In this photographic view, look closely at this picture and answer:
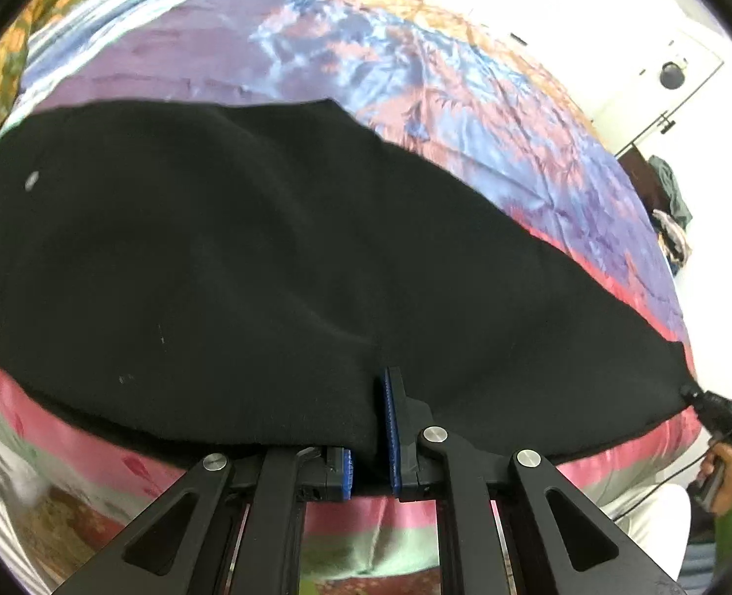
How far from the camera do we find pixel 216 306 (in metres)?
0.120

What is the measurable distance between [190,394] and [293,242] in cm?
9.5

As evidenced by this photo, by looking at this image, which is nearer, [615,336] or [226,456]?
[226,456]

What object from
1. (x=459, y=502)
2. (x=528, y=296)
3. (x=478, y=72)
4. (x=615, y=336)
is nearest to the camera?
(x=459, y=502)

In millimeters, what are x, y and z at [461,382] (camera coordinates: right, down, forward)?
(55, 49, 165)

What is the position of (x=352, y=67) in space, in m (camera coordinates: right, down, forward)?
(-0.017, -0.284, 0.296)

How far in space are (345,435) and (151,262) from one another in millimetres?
125

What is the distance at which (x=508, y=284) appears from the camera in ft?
0.680

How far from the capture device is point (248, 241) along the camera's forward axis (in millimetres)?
150

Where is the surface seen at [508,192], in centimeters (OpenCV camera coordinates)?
(15.7, -11.6, 29.3)

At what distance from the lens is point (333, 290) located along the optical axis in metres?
0.157

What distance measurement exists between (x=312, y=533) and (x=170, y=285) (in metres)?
0.133

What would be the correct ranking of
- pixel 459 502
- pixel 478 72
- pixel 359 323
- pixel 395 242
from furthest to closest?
pixel 478 72, pixel 395 242, pixel 359 323, pixel 459 502

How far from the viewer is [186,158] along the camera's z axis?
0.488 feet

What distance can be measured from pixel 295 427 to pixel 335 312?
0.078 meters

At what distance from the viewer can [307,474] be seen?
6.7 centimetres

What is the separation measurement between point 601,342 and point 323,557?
11.54 inches

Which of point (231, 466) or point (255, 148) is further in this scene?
point (255, 148)

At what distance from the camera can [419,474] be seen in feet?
0.214

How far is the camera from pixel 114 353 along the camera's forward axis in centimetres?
10.0

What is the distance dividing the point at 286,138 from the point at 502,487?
22.2 centimetres

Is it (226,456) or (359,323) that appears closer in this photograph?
(226,456)

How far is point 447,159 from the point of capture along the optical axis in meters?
0.278
